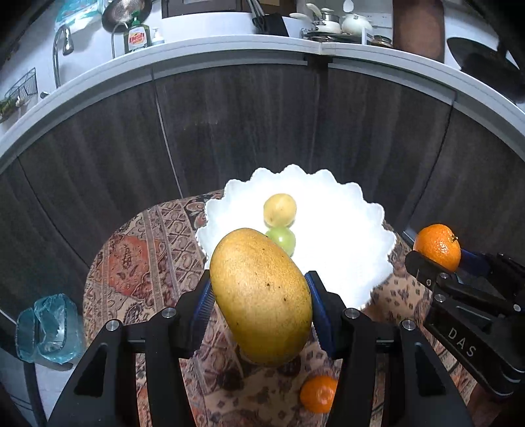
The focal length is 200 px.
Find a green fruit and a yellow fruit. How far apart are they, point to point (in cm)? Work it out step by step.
Green fruit: at (281, 236), depth ≈ 27.5 cm
Yellow fruit: at (261, 291), depth ≈ 8.4 cm
Difference across the image ≈ 3.1 cm
Depth difference = 27.5 - 8.4 = 19.1 cm
Distance = sqrt(difference across the image^2 + depth difference^2) = sqrt(3.1^2 + 19.1^2) = 19.3 cm
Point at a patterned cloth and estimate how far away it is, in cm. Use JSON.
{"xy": [152, 260], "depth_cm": 30.6}
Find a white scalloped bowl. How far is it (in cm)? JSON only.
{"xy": [341, 237], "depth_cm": 32.0}
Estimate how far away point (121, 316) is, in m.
0.227
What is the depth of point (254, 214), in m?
0.350
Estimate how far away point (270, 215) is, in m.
0.315
